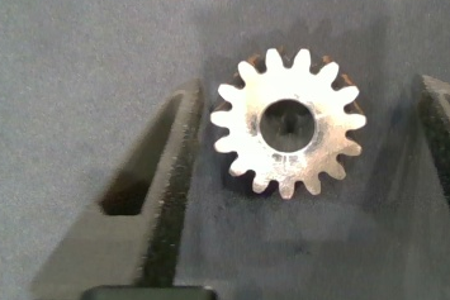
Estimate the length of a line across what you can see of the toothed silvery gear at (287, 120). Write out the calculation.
True size ~ 3.4 cm
Edge pixels: (277, 182), (299, 51)
Size in the image = sqrt((299 - 277)**2 + (182 - 51)**2) = 133 px
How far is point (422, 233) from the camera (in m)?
0.141
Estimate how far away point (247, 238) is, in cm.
14.7
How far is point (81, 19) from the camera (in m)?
0.134
